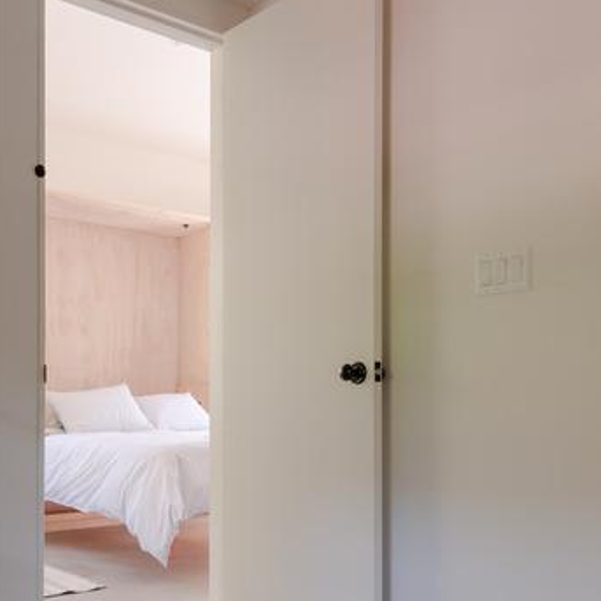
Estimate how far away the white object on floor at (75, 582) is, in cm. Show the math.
Endpoints: (43, 584), (103, 585)
Physical size: about 27.6 cm
Size in pixels = sqrt((103 - 43)^2 + (585 - 584)^2) = 60 px
Focal length: about 770 px
Depth = focal length * physical size / size in pixels = 770 * 27.6 / 60 = 354.2 cm
